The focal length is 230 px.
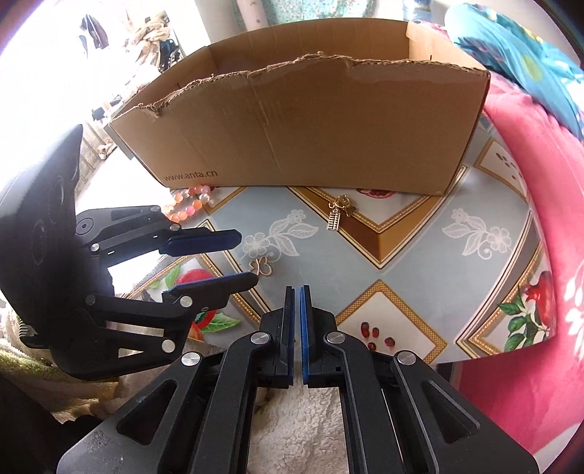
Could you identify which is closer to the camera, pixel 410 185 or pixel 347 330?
pixel 347 330

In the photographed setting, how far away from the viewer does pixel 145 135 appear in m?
0.148

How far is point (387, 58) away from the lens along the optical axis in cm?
21.1

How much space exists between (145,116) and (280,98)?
0.113m

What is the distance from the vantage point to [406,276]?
139 millimetres

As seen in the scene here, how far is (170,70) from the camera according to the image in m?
0.182

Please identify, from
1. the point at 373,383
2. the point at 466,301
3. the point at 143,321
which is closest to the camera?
the point at 373,383

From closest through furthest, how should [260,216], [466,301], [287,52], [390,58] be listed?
[466,301]
[260,216]
[390,58]
[287,52]

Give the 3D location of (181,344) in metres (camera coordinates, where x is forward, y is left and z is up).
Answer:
(0.096, 0.061, -0.055)

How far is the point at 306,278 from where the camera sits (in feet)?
0.501

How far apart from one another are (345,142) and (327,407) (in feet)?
0.599

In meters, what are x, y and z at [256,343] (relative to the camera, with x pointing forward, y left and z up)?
(0.075, 0.015, -0.038)

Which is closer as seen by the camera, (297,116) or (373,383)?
(373,383)

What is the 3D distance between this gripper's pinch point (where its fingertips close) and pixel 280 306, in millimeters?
23

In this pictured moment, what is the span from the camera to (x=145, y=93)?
0.163 meters

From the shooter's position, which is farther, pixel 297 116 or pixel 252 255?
pixel 252 255

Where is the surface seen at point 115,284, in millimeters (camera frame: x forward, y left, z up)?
(184, 205, -50)

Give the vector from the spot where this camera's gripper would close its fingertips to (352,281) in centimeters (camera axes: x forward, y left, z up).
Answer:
(1.7, -3.5, 0.9)

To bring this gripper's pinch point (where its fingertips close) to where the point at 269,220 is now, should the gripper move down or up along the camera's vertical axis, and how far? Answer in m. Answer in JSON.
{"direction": "up", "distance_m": 0.053}

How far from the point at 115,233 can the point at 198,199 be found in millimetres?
103

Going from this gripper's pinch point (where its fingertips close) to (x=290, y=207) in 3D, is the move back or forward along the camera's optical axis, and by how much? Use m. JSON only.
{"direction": "forward", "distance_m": 0.054}

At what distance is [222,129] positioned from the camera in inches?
5.50

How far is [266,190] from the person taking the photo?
196 mm

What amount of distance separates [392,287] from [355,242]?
0.042 metres

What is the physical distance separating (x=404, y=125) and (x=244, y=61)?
0.288m

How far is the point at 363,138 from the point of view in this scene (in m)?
0.129

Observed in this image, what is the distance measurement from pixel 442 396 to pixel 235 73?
0.563ft
